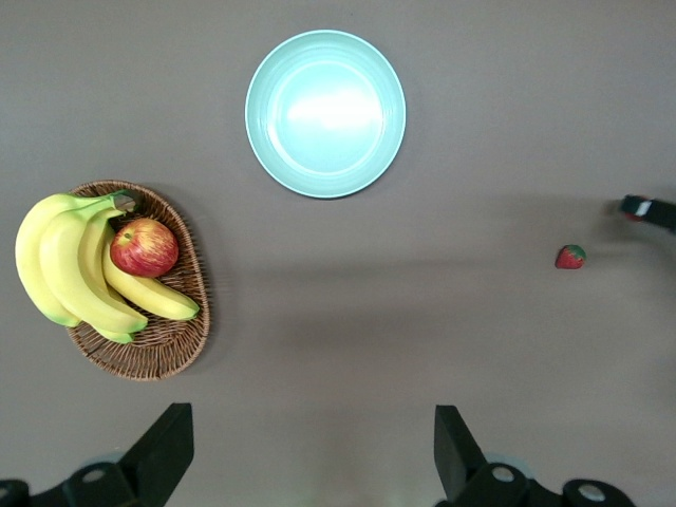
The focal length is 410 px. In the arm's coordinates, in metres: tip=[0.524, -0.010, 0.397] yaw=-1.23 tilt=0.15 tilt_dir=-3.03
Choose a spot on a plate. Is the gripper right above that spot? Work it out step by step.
Plate: pixel (324, 113)
Spot straight below the gripper: (343, 234)
Error right in the image: about -0.020 m
Error up in the image: about 0.156 m
Image right, in the arm's axes = (cos(yaw), sin(yaw)) = (cos(-1.23), sin(-1.23)) = (0.334, -0.942)
Image up, in the arm's axes = (-sin(yaw), cos(yaw)) = (0.942, 0.334)
Move = error right * image right + error up * image up = -0.020 * (0.334, -0.942) + 0.156 * (0.942, 0.334) = (0.140, 0.071) m
Target = tip + move = (0.524, -0.010) + (0.140, 0.071) = (0.664, 0.061) m
Length of the move = sqrt(0.140^2 + 0.071^2) = 0.157 m
Lined up (within 0.02 m)? 0.157 >= 0.02, so no
